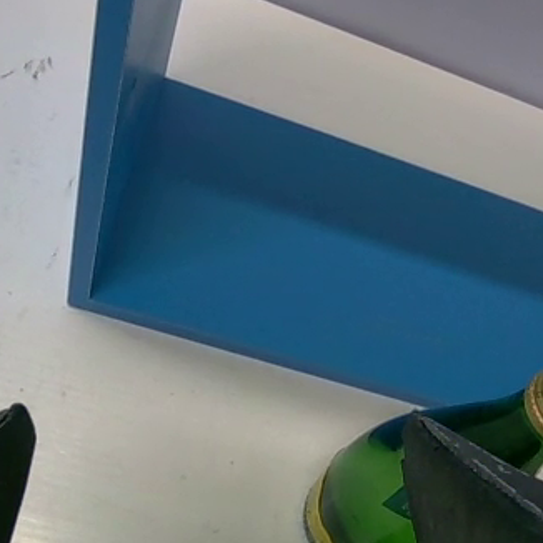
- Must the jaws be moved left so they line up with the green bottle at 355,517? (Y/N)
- N
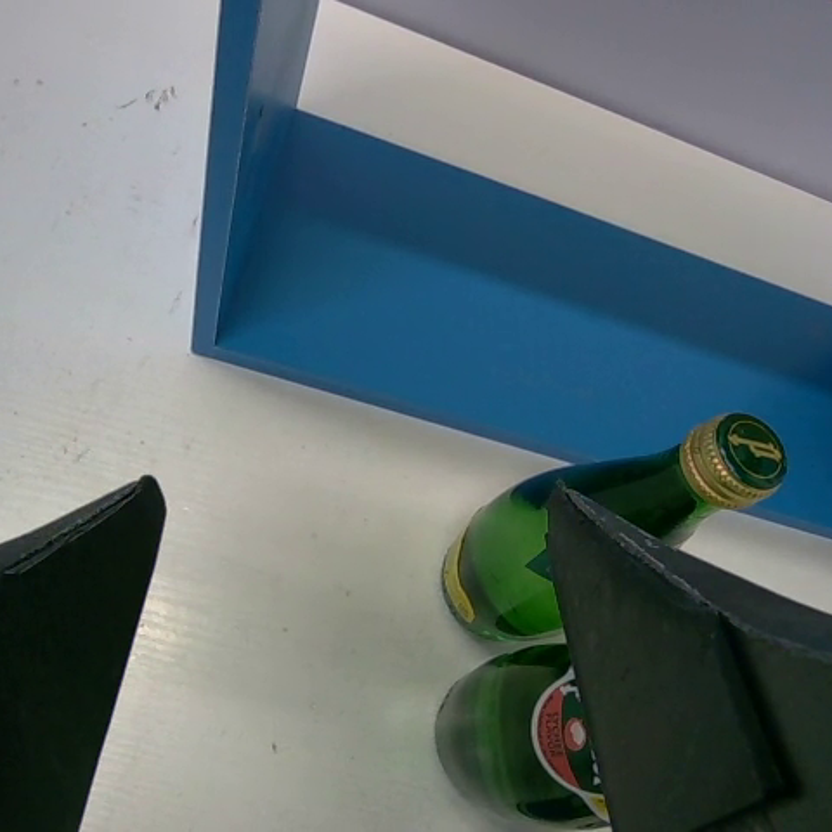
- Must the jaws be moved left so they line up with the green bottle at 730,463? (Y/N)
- N
